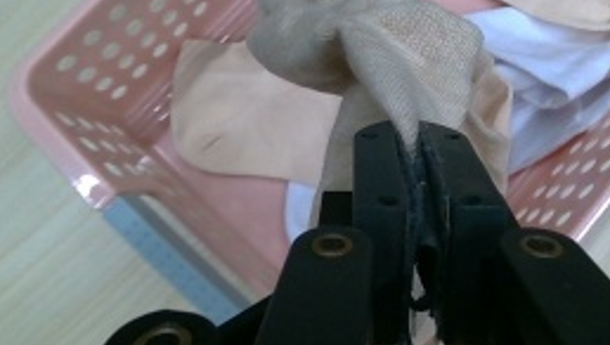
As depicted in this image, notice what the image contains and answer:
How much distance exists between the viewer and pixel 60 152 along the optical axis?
209 millimetres

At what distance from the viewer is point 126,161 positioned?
0.788 ft

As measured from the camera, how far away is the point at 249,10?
28.9 cm

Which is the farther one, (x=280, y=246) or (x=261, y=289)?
(x=280, y=246)

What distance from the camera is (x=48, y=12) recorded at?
30.4cm

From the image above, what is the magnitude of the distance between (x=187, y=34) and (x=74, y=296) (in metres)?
0.15

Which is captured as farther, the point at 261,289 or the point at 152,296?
the point at 152,296

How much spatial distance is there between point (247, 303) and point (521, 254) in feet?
0.49

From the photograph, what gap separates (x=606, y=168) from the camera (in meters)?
0.20

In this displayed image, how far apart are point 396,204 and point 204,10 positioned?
0.733ft

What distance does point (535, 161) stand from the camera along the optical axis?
0.879 feet

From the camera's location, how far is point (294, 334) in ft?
0.19

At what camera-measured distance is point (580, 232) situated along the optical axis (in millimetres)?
188

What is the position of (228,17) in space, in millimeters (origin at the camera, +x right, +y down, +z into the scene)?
(-42, -87, 288)

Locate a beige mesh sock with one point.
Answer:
[370,34]

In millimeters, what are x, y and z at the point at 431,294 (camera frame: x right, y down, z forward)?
(22, 21, 86)

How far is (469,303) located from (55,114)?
193 millimetres

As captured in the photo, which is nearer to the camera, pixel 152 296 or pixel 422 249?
pixel 422 249
